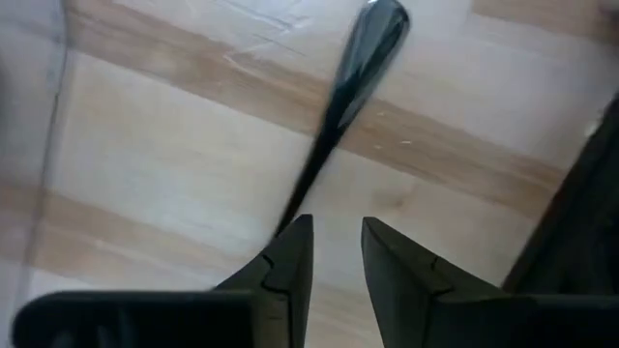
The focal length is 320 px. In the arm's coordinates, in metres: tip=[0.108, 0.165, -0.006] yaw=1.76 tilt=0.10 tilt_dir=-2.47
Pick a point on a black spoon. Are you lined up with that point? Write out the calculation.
Black spoon: at (381, 27)
Where the gripper would land: (338, 216)
Gap right in the image ~ 0.013 m
Gap up in the image ~ 0.066 m
Image right, in the arm's axes = (cos(yaw), sin(yaw)) = (cos(1.76), sin(1.76)) = (-0.188, 0.982)
Image up, in the arm's axes = (-sin(yaw), cos(yaw)) = (-0.982, -0.188)
Move = gap right * image right + gap up * image up = 0.013 * (-0.188, 0.982) + 0.066 * (-0.982, -0.188) = (-0.067, 0.000) m
Goal = tip + move = (0.108, 0.165) + (-0.067, 0.000) = (0.041, 0.165) m
Length of the move = sqrt((-0.067)**2 + 0.000**2) = 0.067 m
Lined up (within 0.02 m)? 0.067 >= 0.02, so no
